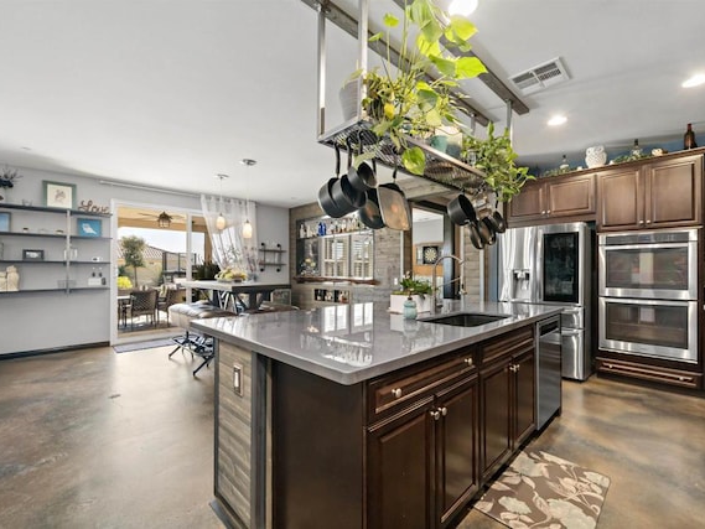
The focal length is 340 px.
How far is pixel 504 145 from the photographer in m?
2.47

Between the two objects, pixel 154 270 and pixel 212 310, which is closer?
pixel 212 310

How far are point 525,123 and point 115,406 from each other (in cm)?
459

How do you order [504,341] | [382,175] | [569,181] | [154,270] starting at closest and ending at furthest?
[504,341] < [569,181] < [382,175] < [154,270]

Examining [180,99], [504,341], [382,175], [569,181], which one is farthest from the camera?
[382,175]

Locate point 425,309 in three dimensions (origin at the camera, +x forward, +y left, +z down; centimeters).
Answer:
(232, -50, 31)

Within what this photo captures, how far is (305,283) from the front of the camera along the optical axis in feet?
23.6

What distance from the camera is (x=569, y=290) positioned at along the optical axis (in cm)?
365

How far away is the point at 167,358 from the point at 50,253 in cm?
237

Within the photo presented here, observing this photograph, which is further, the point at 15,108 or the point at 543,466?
the point at 15,108

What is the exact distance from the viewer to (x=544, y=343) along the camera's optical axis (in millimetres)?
2407

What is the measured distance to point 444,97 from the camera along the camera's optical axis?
1513 millimetres

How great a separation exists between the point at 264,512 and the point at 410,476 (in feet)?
2.22

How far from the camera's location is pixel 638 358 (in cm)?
346

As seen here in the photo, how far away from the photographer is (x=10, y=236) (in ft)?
14.8

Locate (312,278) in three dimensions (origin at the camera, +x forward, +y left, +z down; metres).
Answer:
(7.05, 0.84, 0.29)

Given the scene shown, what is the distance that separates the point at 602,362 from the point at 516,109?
2.83 m

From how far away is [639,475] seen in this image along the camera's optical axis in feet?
6.60

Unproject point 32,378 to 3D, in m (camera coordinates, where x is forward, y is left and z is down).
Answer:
(3.68, 3.53, 1.26)

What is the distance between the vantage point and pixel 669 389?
3.37 m

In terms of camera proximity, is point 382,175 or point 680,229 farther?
point 382,175

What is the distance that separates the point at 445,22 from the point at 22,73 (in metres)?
2.91

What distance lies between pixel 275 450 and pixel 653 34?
3.07 m
